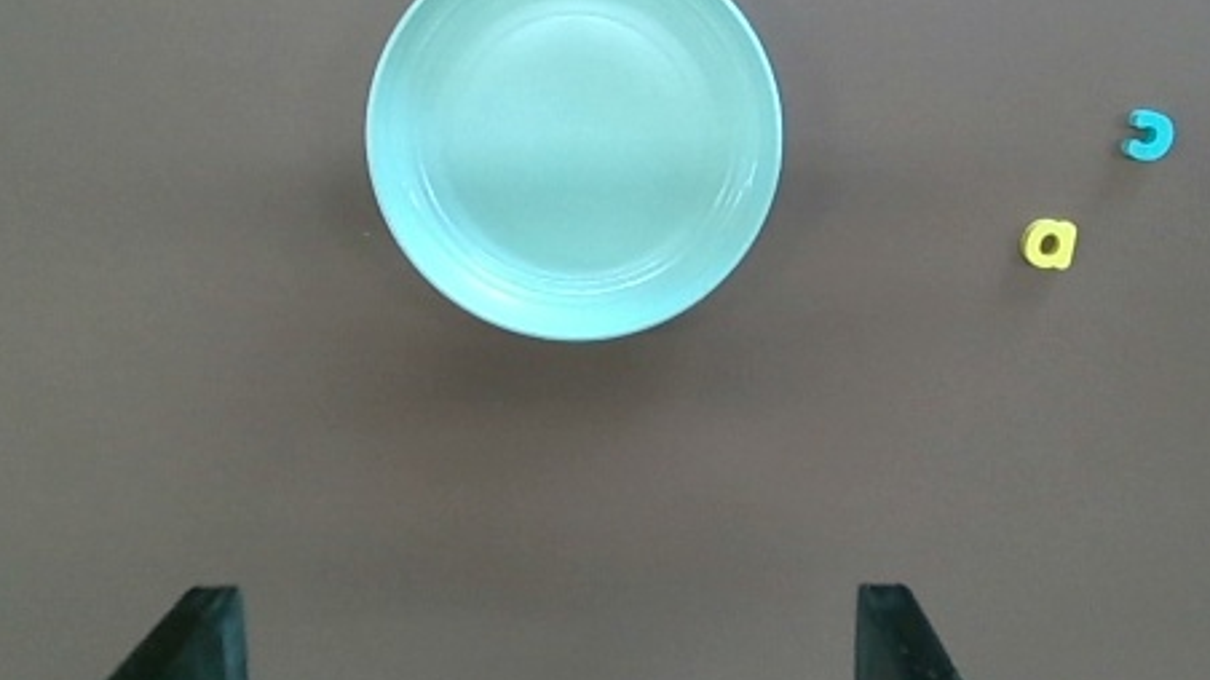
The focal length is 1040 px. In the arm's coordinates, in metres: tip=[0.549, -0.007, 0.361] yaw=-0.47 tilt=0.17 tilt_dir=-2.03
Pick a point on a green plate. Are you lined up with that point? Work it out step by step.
Green plate: at (576, 111)
Where the gripper would land: (595, 155)
Offset right in the image ≈ -0.008 m
Offset up in the image ≈ 0.022 m
Image right, in the arm's axes = (cos(yaw), sin(yaw)) = (cos(-0.47), sin(-0.47)) = (0.892, -0.453)
Image up, in the arm's axes = (-sin(yaw), cos(yaw)) = (0.453, 0.892)
Move = offset right × image right + offset up × image up = -0.008 × (0.892, -0.453) + 0.022 × (0.453, 0.892) = (0.003, 0.023) m
Target = tip + move = (0.549, -0.007) + (0.003, 0.023) = (0.552, 0.016) m
Distance to move = √(0.003² + 0.023²) = 0.023 m
Lined up (within 0.02 m)? 0.023 ≥ 0.02, so no
